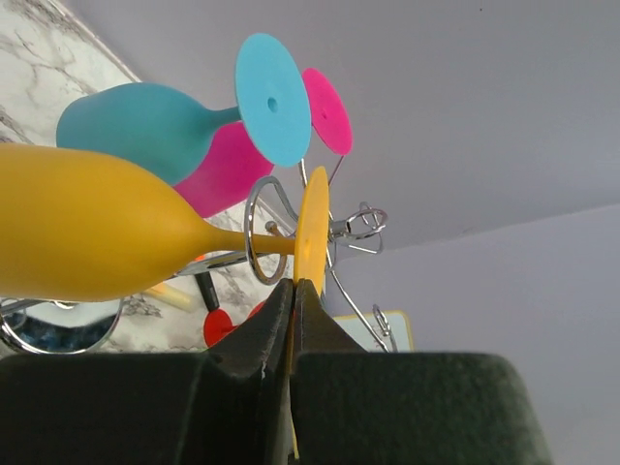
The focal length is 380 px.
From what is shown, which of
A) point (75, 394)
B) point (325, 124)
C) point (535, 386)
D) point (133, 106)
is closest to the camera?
point (75, 394)

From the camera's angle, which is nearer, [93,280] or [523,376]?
[93,280]

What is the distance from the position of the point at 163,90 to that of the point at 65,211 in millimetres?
169

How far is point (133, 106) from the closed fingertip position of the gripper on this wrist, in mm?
180

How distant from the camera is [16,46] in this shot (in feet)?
1.42

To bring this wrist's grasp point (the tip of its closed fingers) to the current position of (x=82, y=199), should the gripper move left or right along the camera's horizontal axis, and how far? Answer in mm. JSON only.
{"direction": "left", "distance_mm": 65}

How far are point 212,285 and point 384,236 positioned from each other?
53.7 cm

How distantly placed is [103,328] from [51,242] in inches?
14.63

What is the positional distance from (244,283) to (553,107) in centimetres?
61.9

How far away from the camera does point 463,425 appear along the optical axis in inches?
1.16

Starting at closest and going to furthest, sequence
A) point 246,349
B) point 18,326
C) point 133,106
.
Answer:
point 246,349
point 133,106
point 18,326

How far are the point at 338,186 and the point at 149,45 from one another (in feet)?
1.44

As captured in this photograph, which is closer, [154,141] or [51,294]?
[51,294]

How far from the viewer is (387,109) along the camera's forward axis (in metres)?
0.63

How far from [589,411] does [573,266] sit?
12.06 inches

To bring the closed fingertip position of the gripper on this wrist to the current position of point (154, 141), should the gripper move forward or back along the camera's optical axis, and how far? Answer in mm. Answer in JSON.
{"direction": "forward", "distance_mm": 96}

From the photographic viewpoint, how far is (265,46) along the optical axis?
0.21m

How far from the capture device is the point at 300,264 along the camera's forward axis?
0.469ft

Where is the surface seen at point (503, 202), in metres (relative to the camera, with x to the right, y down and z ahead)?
(0.438, -0.079, 0.869)

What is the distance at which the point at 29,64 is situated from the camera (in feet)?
1.45

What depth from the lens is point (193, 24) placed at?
520mm

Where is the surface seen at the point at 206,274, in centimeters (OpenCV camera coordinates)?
(-17.3, 6.1, 61.6)

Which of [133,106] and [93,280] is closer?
[93,280]

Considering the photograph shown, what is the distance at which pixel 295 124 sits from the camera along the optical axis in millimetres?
240

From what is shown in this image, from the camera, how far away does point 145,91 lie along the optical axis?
25.2 centimetres

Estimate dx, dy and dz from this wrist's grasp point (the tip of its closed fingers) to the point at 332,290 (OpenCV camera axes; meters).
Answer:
(0.063, 0.134, 0.955)

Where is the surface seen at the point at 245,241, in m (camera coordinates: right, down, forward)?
(-0.026, 0.002, 0.148)
